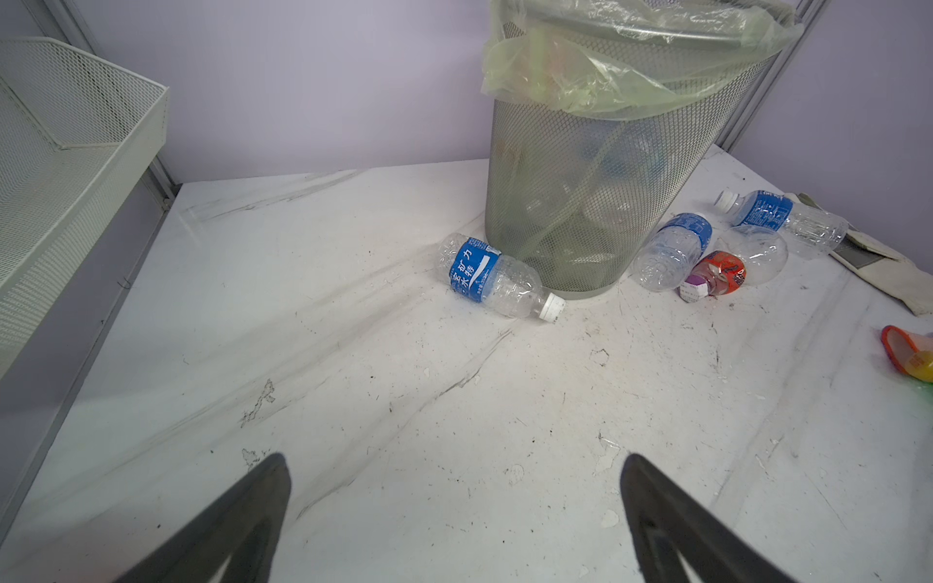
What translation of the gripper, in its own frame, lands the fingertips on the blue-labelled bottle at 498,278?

52 millimeters right, 77 millimeters down, 287 millimeters forward.

